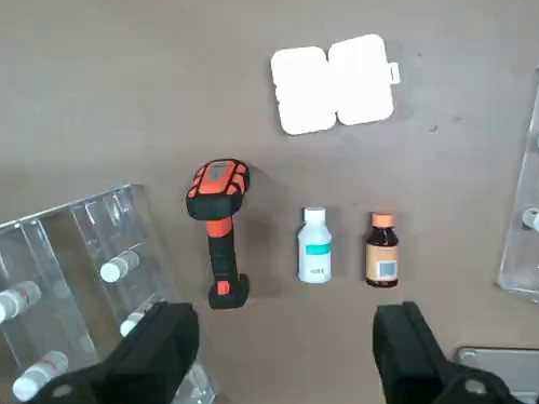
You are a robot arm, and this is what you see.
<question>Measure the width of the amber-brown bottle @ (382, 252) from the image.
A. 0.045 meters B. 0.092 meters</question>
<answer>A.</answer>
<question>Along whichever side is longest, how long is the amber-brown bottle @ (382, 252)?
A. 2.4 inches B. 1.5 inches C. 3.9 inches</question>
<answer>C.</answer>
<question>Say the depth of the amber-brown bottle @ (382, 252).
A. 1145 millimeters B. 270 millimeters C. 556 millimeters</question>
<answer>C.</answer>
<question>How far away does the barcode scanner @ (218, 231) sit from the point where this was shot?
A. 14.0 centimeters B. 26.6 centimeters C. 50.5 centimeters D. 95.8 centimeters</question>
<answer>C.</answer>
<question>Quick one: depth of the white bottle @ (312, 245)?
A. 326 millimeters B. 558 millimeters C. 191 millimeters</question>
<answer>B.</answer>
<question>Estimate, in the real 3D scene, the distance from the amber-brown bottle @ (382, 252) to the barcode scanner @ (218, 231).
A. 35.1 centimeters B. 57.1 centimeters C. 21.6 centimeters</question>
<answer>C.</answer>
